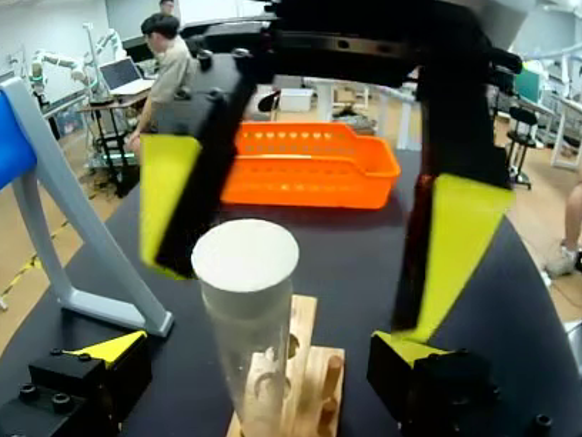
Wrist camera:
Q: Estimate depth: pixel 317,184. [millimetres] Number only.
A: 431
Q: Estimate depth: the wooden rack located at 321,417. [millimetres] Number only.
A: 198
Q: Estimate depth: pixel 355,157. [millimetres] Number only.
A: 538
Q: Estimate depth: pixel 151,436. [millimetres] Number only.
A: 188
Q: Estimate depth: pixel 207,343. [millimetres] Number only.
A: 273
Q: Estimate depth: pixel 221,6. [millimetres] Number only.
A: 4128
